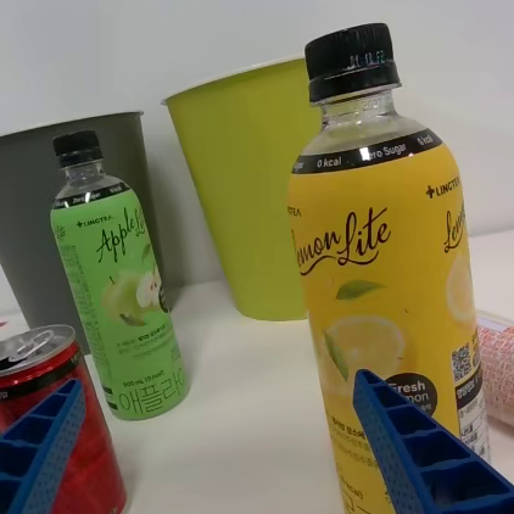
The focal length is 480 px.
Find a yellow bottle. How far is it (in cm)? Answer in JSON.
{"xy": [385, 273], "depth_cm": 15.8}
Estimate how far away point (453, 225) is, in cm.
15.9
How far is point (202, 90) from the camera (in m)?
0.403
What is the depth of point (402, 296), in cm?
15.9
